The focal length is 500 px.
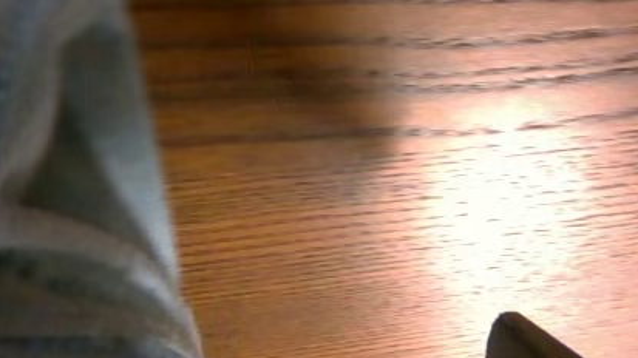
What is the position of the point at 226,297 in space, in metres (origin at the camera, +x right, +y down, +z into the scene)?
(-0.023, 0.029, 0.128)

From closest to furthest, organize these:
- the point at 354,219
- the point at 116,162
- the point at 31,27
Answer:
the point at 31,27 → the point at 116,162 → the point at 354,219

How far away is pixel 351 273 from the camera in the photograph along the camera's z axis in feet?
0.422

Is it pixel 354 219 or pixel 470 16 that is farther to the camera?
pixel 354 219

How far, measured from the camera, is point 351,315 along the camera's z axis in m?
0.137

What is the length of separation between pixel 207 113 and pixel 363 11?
37mm

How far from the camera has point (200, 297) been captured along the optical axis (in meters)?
0.127

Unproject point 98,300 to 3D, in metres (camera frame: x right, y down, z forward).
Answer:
(-0.045, 0.025, 0.106)

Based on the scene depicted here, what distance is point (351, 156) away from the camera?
0.360ft

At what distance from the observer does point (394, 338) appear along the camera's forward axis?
14.4 centimetres

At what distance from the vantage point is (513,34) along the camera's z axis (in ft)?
0.322

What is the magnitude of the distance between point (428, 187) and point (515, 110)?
0.085 feet

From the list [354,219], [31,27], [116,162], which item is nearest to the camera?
[31,27]

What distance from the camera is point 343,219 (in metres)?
0.119

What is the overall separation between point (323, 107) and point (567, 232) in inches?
2.98

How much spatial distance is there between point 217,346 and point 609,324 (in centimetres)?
11.8

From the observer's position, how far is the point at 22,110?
0.085 metres

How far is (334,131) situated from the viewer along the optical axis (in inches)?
4.17

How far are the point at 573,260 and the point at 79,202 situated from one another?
0.405 ft

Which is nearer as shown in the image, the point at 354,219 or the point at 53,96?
the point at 53,96

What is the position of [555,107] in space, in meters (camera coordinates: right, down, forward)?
(0.053, -0.016, 0.109)

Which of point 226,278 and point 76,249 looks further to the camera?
point 226,278
